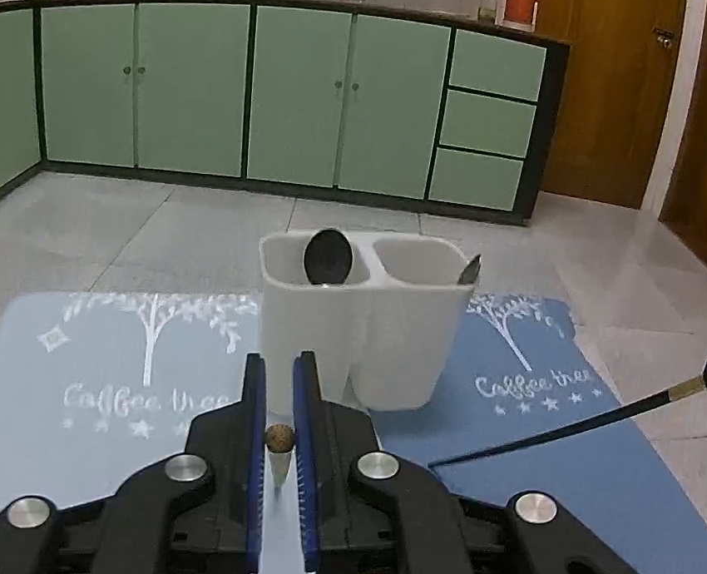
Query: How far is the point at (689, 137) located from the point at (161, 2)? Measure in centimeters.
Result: It's about 265.6 cm.
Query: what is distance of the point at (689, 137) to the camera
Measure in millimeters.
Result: Close to 2245 mm.
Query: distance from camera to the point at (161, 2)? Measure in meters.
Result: Roughly 1.600 m from the viewpoint.
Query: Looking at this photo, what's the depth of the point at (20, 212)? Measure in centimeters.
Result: Approximately 159.5 cm.
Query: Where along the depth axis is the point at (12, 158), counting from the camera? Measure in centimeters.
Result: Around 167.4 cm.
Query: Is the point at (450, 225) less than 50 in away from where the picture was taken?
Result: no
